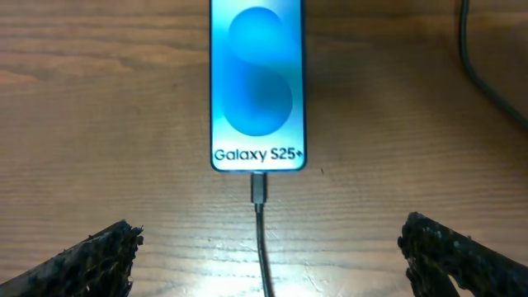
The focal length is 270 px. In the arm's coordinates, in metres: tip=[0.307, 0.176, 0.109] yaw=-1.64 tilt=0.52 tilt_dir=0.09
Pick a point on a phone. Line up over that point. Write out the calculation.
Phone: at (257, 82)
Where the gripper would land: (275, 204)
Gap right in the picture ≈ -0.013 m
Gap up in the picture ≈ 0.094 m
Picture right, in the arm's axes = (cos(yaw), sin(yaw)) = (cos(-1.64), sin(-1.64)) = (-0.069, -0.998)
Picture up, in the arm's axes = (-sin(yaw), cos(yaw)) = (0.998, -0.069)
Move = gap right × picture right + gap up × picture up = -0.013 × (-0.069, -0.998) + 0.094 × (0.998, -0.069) = (0.095, 0.006) m
New position = tip + move = (0.307, 0.176) + (0.095, 0.006) = (0.402, 0.182) m
Length of the move = √(0.095² + 0.006²) = 0.095 m
Lined up before the move (within 0.02 m)? 0.095 ≥ 0.02, so no
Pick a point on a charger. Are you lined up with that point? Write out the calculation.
Charger: at (259, 189)
Where the gripper would land: (275, 204)
Gap right in the picture ≈ -0.012 m
Gap up in the picture ≈ 0.011 m
Picture right, in the arm's axes = (cos(yaw), sin(yaw)) = (cos(-1.64), sin(-1.64)) = (-0.069, -0.998)
Picture up, in the arm's axes = (-sin(yaw), cos(yaw)) = (0.998, -0.069)
Move = gap right × picture right + gap up × picture up = -0.012 × (-0.069, -0.998) + 0.011 × (0.998, -0.069) = (0.012, 0.011) m
New position = tip + move = (0.307, 0.176) + (0.012, 0.011) = (0.319, 0.187) m
Length of the move = √(0.012² + 0.011²) = 0.016 m
Lined up (within 0.02 m)? 0.016 < 0.02, so yes
